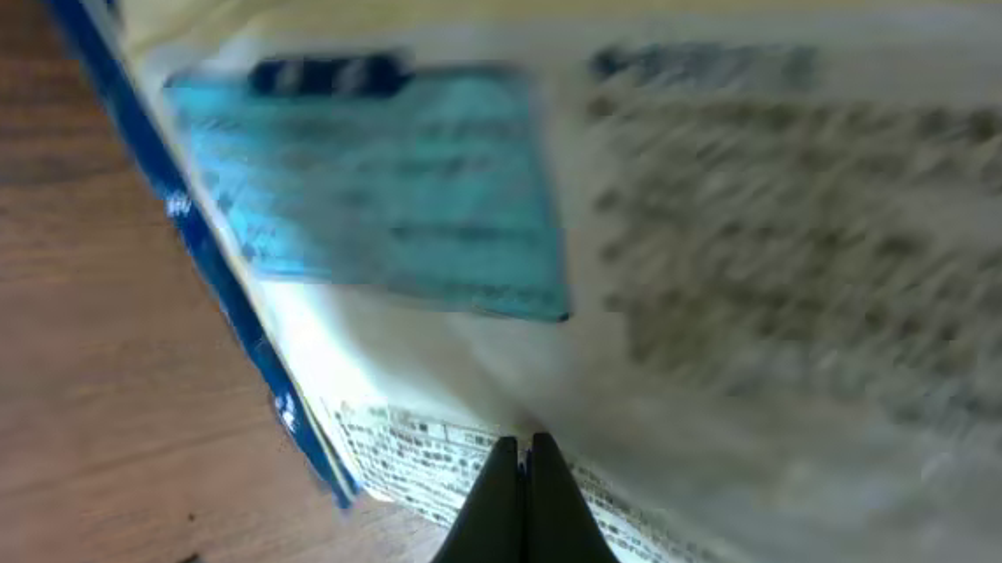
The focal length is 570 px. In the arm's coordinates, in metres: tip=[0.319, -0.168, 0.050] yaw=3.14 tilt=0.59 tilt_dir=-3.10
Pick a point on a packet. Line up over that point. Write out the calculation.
Packet: at (669, 265)
Going straight down, the gripper lands at: (482, 417)
Error right in the image ≈ 0.016 m
Error up in the image ≈ 0.038 m
Image right, in the arm's axes = (cos(yaw), sin(yaw)) = (cos(3.14), sin(3.14)) = (-1.000, 0.002)
Image up, in the arm's axes = (-sin(yaw), cos(yaw)) = (-0.002, -1.000)
Move = error right · image right + error up · image up = 0.016 · (-1.000, 0.002) + 0.038 · (-0.002, -1.000) = (-0.016, -0.038) m
New position = tip + move = (0.319, -0.168) + (-0.016, -0.038) = (0.303, -0.206) m
Length of the move = √((-0.016)² + (-0.038)²) = 0.041 m
Lined up before moving (within 0.02 m)? 0.041 ≥ 0.02, so no
